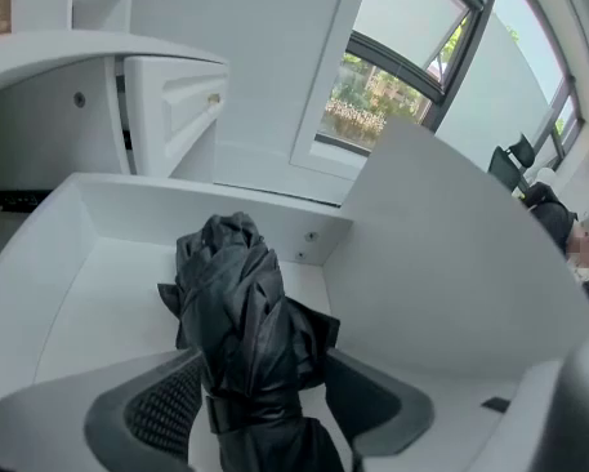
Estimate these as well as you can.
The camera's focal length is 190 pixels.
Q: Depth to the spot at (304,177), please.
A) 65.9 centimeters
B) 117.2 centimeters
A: B
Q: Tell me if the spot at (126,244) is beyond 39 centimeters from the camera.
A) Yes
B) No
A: B
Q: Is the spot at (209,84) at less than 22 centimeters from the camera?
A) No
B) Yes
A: A
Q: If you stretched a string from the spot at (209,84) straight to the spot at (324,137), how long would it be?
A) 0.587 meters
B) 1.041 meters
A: B
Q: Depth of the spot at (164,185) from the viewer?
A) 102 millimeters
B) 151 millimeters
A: B
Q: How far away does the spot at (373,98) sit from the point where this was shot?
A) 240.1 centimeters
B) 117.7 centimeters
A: B
